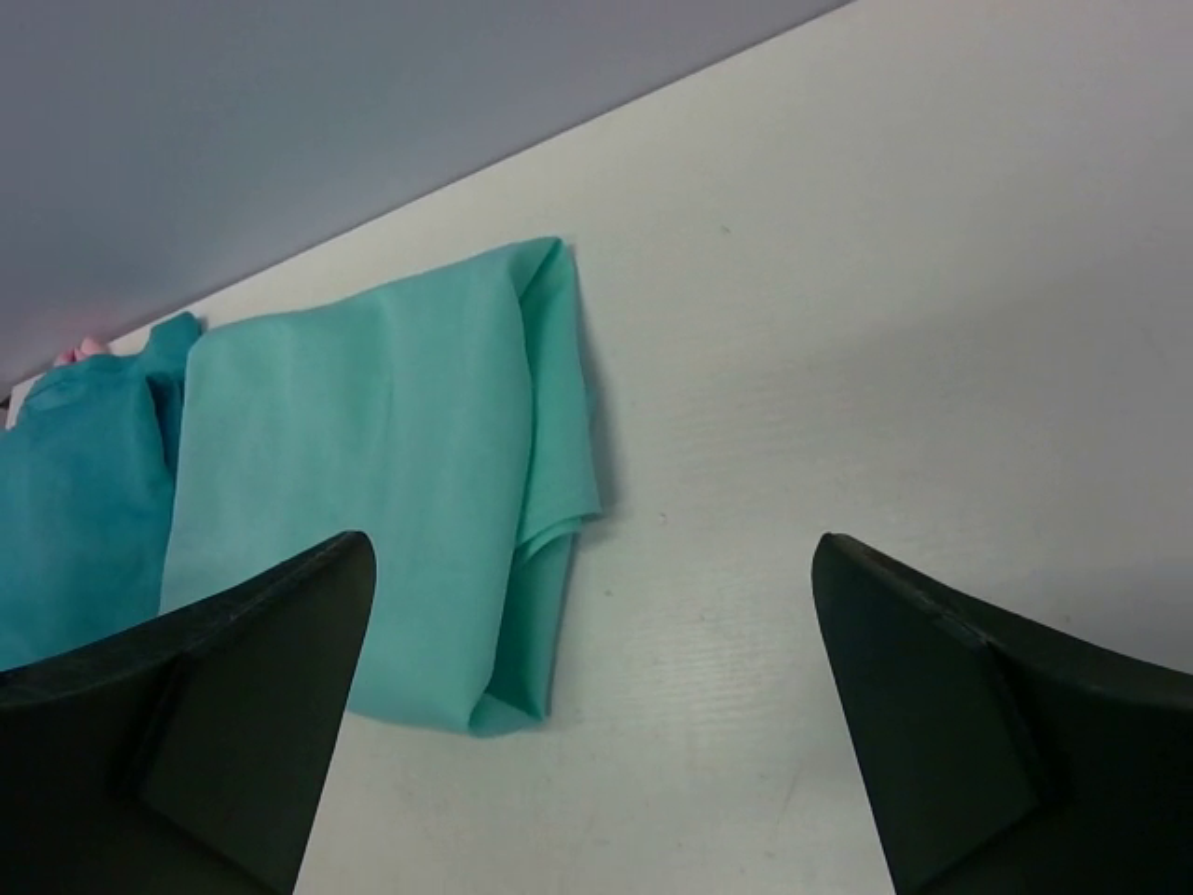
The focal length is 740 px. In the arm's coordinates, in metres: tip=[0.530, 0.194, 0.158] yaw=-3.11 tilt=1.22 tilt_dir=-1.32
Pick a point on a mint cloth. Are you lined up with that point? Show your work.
Mint cloth: pixel (412, 414)
Where the gripper would land if lowered straight down: (787, 593)
Gap right in the picture ≈ -0.168 m
Gap up in the picture ≈ 0.090 m
Picture right, in the arm's axes = (cos(yaw), sin(yaw)) = (cos(-3.11), sin(-3.11)) = (-1.000, -0.032)
Picture up, in the arm's axes = (-sin(yaw), cos(yaw)) = (0.032, -1.000)
Move = gap right × picture right + gap up × picture up = -0.168 × (-1.000, -0.032) + 0.090 × (0.032, -1.000) = (0.171, -0.085) m
Goal = tip + move = (0.530, 0.194) + (0.171, -0.085) = (0.701, 0.109) m
Length of the move = √(0.171² + (-0.085)²) = 0.191 m
Lined up (within 0.02 m)? 0.191 ≥ 0.02, so no
